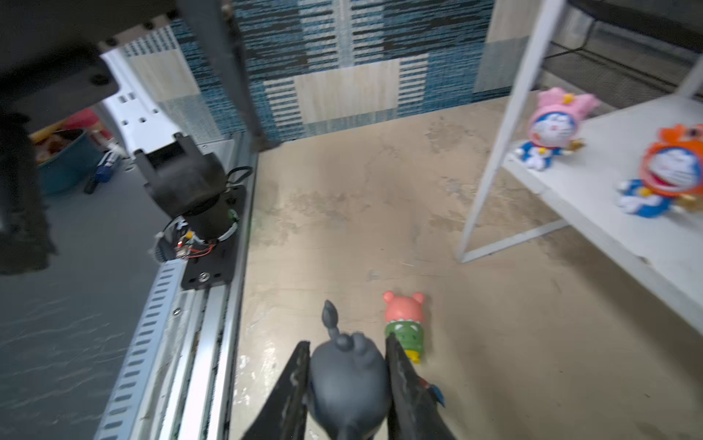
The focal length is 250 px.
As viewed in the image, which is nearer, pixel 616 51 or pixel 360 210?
pixel 360 210

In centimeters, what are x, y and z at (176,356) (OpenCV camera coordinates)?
(-20.3, 15.5, 29.3)

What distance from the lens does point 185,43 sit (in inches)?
19.72

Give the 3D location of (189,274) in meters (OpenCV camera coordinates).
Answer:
(-0.229, 0.078, 0.358)

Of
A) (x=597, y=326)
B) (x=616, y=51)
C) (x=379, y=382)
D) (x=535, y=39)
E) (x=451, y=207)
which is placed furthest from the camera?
(x=616, y=51)

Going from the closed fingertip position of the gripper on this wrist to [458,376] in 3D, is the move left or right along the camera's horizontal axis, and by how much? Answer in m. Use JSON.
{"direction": "right", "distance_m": 0.113}

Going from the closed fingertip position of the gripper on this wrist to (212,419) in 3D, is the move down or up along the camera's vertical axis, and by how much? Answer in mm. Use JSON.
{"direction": "down", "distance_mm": 144}

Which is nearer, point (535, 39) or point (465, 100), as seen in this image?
point (535, 39)

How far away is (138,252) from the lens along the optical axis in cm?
40.4

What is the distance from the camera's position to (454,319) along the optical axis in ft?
0.939

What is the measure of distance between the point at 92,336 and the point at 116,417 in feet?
0.386

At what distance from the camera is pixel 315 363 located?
0.266ft

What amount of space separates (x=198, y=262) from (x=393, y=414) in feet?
1.228

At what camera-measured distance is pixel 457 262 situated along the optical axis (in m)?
0.333

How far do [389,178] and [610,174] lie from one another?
30.5 cm

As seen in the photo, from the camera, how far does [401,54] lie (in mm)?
578

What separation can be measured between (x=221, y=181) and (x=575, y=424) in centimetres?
44.4

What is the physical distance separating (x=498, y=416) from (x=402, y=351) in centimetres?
22.5

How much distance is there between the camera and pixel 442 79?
0.633 m

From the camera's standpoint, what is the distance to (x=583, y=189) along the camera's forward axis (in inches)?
6.91

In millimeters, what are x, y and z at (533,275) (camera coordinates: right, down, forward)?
(232, 69, 310)

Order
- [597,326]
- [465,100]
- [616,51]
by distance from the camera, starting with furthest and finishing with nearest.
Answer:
1. [465,100]
2. [616,51]
3. [597,326]

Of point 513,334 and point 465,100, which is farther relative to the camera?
point 465,100

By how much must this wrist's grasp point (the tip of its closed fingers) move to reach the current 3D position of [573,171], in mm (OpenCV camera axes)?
(173, -83, 94)

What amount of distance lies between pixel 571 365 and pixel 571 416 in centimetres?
4.3

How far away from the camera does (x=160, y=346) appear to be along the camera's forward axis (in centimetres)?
30.2

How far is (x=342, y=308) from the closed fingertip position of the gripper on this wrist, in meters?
0.222
